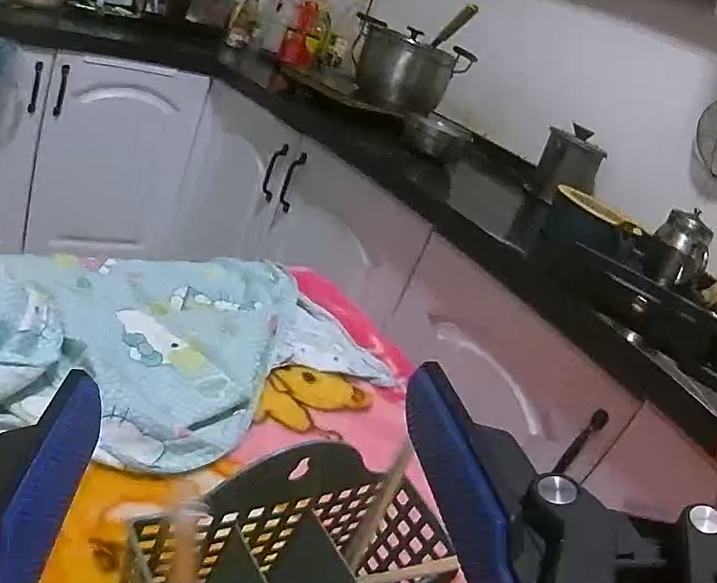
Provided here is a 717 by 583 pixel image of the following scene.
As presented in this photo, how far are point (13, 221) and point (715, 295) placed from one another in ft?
5.122

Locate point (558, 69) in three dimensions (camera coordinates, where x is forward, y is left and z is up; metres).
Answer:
(1.216, -0.506, 0.516)

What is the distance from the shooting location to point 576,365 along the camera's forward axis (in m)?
0.634

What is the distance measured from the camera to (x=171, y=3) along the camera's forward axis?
1525mm

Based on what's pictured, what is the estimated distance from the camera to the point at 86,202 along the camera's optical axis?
131.1cm

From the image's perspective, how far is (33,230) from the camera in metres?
1.270

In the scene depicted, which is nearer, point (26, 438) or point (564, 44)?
point (26, 438)

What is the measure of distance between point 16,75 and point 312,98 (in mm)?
685

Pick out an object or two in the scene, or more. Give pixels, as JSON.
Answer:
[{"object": "blurred chopstick", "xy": [189, 574]}, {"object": "dark perforated utensil basket", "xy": [274, 574]}]

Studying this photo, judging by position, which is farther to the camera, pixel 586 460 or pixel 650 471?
pixel 586 460

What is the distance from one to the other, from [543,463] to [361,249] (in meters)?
0.457

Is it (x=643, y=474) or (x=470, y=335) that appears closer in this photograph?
(x=643, y=474)

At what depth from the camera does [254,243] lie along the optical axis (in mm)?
1182

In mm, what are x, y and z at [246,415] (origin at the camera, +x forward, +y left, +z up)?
(497, 100, -115)

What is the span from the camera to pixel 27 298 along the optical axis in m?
0.417

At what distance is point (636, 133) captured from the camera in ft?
3.543

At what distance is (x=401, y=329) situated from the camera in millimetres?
858

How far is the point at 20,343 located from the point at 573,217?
0.715 meters
